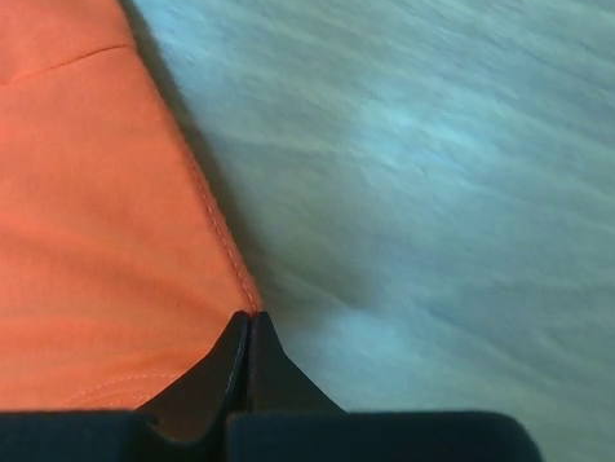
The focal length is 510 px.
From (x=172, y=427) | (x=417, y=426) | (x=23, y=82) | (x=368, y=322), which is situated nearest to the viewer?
(x=417, y=426)

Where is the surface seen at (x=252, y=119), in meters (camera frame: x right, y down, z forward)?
(-0.016, -0.032, 0.148)

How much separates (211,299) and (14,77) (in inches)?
3.29

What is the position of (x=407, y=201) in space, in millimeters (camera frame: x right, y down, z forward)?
(29, -9, 154)

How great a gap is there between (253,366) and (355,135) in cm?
7.7

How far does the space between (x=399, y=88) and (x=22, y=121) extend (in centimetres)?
10.6

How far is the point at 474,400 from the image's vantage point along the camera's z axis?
0.566ft

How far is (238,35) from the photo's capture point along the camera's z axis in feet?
0.47

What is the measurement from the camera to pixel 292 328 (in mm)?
165

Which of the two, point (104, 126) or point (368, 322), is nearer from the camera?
point (104, 126)

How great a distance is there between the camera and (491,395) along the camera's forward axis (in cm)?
17.2

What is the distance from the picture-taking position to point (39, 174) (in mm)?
143

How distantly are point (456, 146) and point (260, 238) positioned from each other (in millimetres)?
63

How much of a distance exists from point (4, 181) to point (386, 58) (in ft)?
0.38

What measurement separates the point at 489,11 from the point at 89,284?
13.7 cm

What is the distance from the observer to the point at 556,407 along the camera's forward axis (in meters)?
0.17

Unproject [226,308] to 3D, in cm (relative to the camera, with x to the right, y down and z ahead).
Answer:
(-2.5, 2.4, 15.3)

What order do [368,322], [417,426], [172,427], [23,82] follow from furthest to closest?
1. [368,322]
2. [23,82]
3. [172,427]
4. [417,426]

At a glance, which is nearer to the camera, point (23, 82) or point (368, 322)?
point (23, 82)

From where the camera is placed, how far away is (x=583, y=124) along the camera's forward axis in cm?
14.8

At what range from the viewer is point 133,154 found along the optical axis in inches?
5.59

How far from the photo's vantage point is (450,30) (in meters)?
0.14

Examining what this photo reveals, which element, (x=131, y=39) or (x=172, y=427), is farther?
(x=131, y=39)
